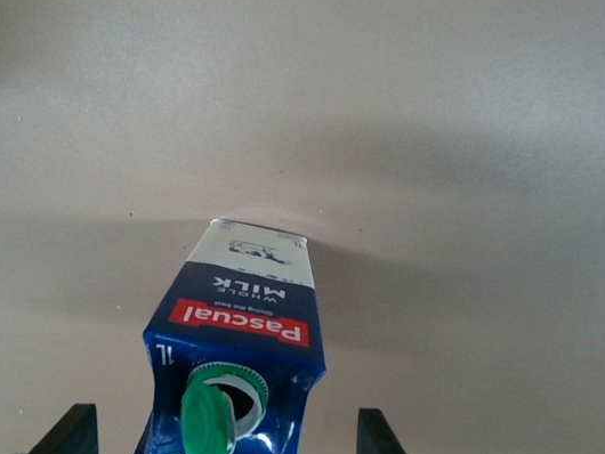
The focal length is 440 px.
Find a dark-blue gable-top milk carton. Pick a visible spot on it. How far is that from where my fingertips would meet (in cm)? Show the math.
Where the fingertips would meet: at (228, 432), depth ≈ 16.4 cm
Dark-blue gable-top milk carton: at (233, 333), depth ≈ 16.9 cm
Ahead = object depth - fingertip depth = 16.9 - 16.4 = 0.5 cm
Right of the fingertips ≈ 0.2 cm
Down from the fingertips ≈ -3.6 cm
Distance = √(ahead² + right² + down²) = √(0.5² + 0.2² + (-3.6)²) = 3.6 cm
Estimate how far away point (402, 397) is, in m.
0.384
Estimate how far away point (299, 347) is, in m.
0.170
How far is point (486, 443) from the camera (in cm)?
39.5
